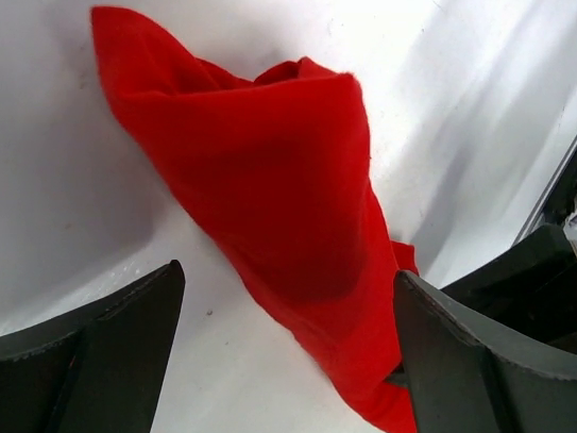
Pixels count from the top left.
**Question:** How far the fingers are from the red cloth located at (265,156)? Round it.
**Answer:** ~2 in

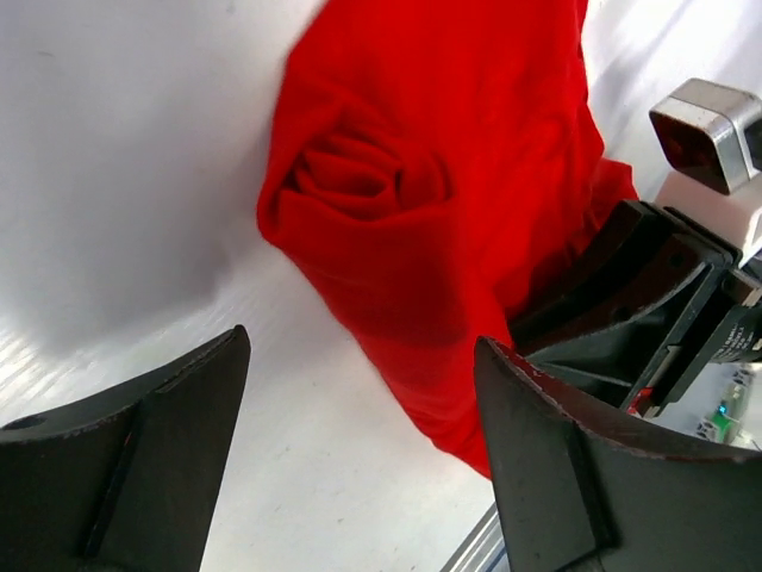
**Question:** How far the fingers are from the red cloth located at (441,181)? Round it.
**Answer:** ~3 in

